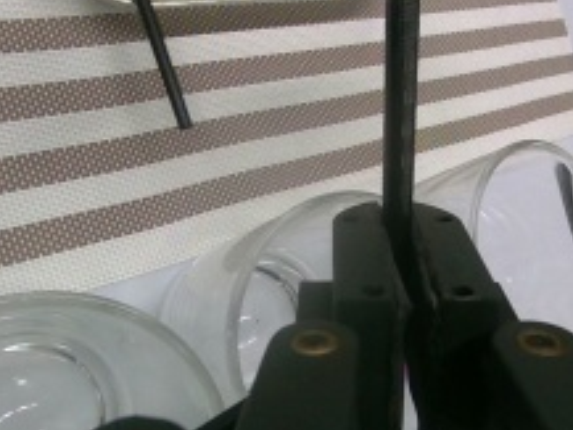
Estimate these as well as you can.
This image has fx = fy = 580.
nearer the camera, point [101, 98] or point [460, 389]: Point [460, 389].
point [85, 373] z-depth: 189 mm.
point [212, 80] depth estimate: 229 mm.
